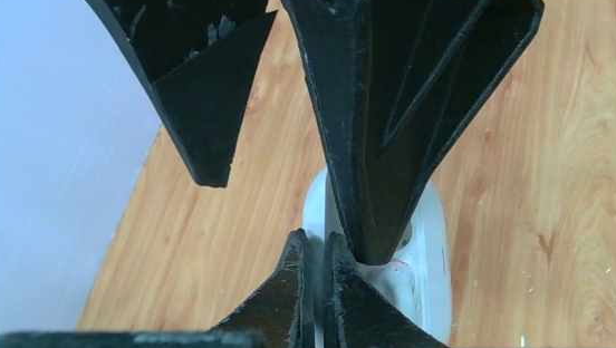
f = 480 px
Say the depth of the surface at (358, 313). 8.7 cm
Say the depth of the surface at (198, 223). 55.5 cm
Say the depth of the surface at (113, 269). 59.2 cm
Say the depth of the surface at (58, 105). 56.1 cm
